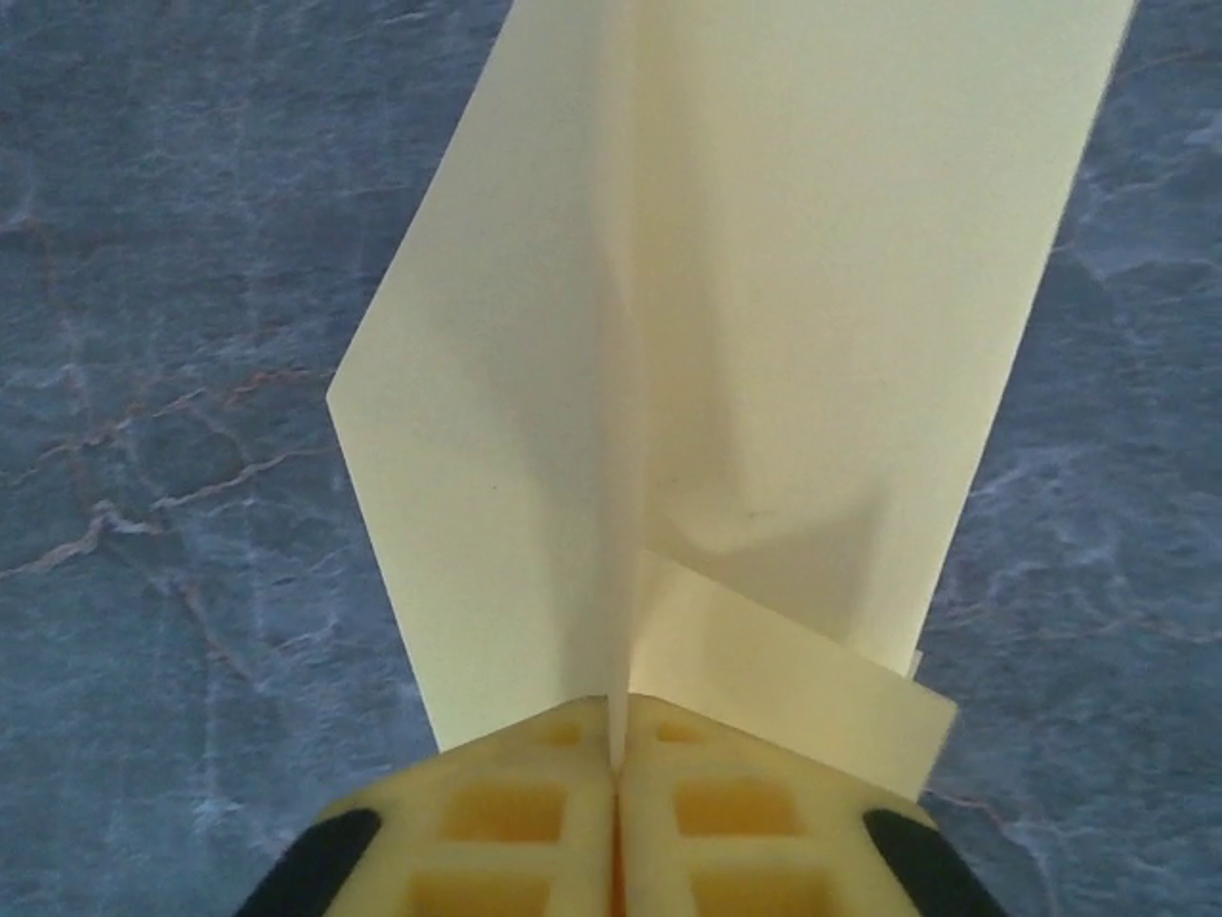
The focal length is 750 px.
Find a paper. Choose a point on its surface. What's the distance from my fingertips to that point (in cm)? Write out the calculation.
Where the fingertips would meet: at (621, 733), depth ≈ 9.3 cm
Paper: at (697, 314), depth ≈ 11.4 cm
Forward = object depth − fingertip depth = 11.4 − 9.3 = 2.1 cm
Right of the fingertips ≈ 1.2 cm
Down from the fingertips ≈ -5.6 cm
Total distance = √(forward² + right² + down²) = √(2.1² + 1.2² + (-5.6)²) = 6.1 cm
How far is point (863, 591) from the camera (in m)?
0.10
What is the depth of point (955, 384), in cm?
10.6
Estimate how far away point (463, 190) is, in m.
0.13
